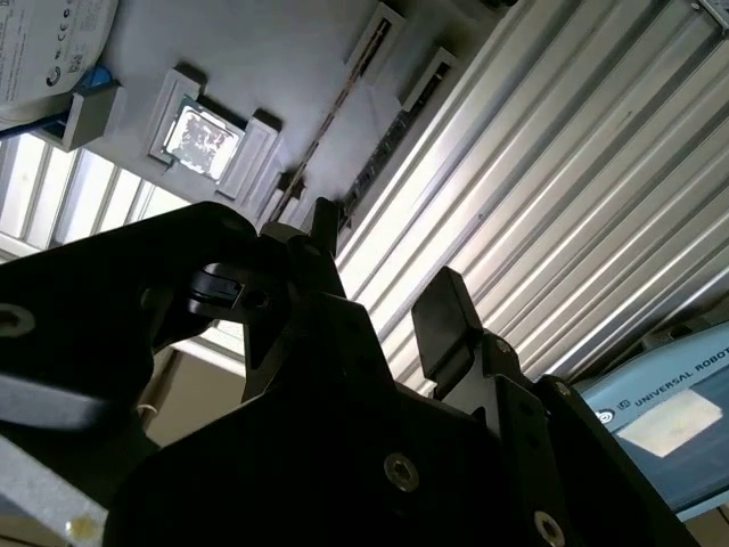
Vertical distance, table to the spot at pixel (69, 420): 23 centimeters
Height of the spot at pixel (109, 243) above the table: 19 centimeters
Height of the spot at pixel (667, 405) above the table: 4 centimeters
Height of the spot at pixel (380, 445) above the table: 23 centimeters
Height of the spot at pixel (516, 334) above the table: 0 centimeters
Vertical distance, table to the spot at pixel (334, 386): 22 centimeters
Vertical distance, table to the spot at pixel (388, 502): 24 centimeters
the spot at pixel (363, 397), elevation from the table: 22 centimeters
